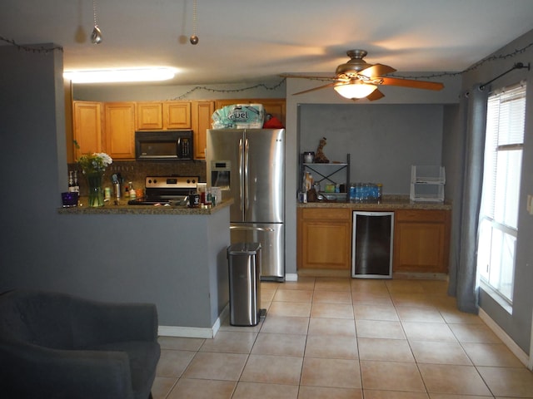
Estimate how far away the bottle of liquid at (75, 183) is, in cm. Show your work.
Edge pixels: (75, 170), (75, 192)
Real size ~ 29.4 cm
Size in pixels = 192 - 170 = 22 px
Focal length ~ 440 px
Distance from the camera = focal length * real size / size in pixels = 440 * 29.4 / 22 = 588.0 cm
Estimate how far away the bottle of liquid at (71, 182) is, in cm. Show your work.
Edge pixels: (71, 170), (71, 191)
Real size ~ 28.3 cm
Size in pixels = 191 - 170 = 21 px
Distance from the camera = focal length * real size / size in pixels = 440 * 28.3 / 21 = 593.0 cm
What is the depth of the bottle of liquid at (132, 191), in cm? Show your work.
Edge pixels: (131, 181), (133, 199)
Real size ~ 25.1 cm
Size in pixels = sqrt((133 - 131)**2 + (199 - 181)**2) = 18 px
Distance from the camera = focal length * real size / size in pixels = 440 * 25.1 / 18 = 613.6 cm
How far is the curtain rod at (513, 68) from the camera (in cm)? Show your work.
Edge pixels: (479, 85), (530, 64)
Real size ~ 40.5 cm
Size in pixels = sqrt((530 - 479)**2 + (85 - 64)**2) = 55 px
Distance from the camera = focal length * real size / size in pixels = 440 * 40.5 / 55 = 324.0 cm
